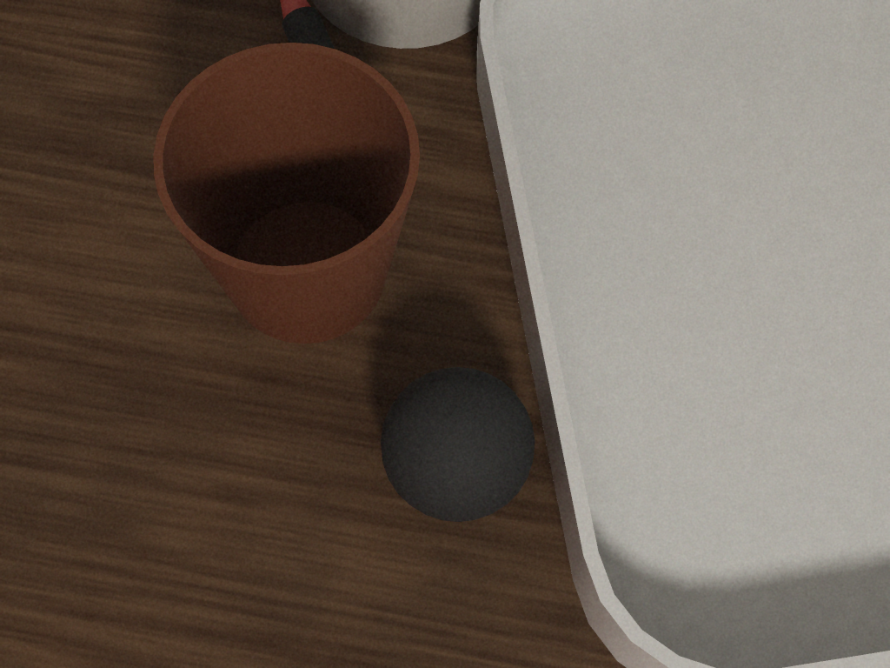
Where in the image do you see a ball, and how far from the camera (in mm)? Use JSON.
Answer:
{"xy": [457, 444], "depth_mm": 462}

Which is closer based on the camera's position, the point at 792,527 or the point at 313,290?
the point at 313,290

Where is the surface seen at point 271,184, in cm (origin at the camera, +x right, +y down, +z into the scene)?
(-6.4, -5.5, 53.4)

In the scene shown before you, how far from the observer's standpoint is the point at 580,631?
49.0cm

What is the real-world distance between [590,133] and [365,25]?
9.9cm

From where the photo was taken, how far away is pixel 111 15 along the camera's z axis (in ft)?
1.917

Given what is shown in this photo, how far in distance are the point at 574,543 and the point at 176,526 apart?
139 mm

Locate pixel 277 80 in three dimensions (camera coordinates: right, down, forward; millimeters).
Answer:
(-57, -86, 489)

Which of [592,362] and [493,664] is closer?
[493,664]

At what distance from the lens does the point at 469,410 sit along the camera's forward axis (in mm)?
465

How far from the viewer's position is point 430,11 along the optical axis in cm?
55.9

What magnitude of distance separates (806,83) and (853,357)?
0.117 m

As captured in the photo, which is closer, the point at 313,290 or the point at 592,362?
the point at 313,290

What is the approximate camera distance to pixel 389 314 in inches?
21.05

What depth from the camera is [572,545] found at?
48.6 centimetres

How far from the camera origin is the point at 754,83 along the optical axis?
57.3 cm

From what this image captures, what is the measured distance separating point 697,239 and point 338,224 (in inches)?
5.36

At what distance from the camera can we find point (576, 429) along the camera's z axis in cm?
51.5
